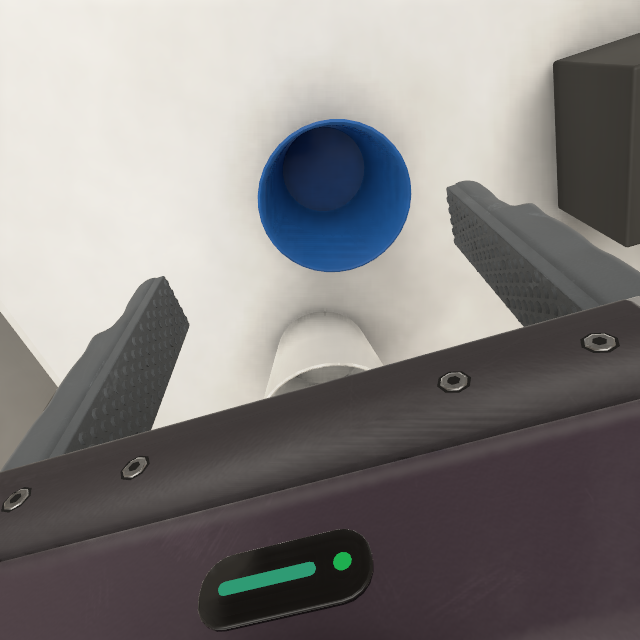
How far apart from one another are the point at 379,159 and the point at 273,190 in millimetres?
67

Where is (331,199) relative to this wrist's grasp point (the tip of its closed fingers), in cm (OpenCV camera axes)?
(1.2, -6.1, 14.6)

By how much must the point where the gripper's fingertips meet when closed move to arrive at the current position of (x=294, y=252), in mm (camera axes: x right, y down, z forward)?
(-11, -16, 93)

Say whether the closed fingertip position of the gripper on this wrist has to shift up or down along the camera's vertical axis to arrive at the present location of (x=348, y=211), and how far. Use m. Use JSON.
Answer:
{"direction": "up", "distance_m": 0.051}

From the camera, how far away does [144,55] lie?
28.1 centimetres

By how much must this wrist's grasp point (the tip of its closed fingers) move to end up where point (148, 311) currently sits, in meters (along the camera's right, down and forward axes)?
(-0.054, 0.020, -0.023)

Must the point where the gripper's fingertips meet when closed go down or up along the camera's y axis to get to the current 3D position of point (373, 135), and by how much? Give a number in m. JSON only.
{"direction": "up", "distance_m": 0.073}

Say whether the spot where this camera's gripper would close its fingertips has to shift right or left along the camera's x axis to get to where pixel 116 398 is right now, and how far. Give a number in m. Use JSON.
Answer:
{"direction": "left", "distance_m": 0.051}

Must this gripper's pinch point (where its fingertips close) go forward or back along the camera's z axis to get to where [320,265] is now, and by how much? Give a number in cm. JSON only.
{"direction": "forward", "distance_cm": 9.4}

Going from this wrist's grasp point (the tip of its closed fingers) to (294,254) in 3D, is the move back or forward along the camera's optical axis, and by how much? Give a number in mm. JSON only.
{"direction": "forward", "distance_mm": 91}

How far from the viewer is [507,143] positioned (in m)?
0.323

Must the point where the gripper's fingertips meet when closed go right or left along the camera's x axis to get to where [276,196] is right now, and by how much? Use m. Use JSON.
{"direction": "left", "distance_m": 0.023}

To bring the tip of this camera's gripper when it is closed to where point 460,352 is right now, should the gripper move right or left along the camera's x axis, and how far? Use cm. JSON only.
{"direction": "right", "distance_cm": 2.6}

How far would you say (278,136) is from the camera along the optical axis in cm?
30.9

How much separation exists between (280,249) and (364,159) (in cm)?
9.8

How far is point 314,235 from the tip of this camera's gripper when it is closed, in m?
0.125

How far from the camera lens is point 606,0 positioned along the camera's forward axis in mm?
285

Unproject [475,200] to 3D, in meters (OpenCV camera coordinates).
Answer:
(0.050, -0.038, 0.152)

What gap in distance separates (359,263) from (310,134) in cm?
9.7

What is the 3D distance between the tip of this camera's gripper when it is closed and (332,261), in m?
0.101
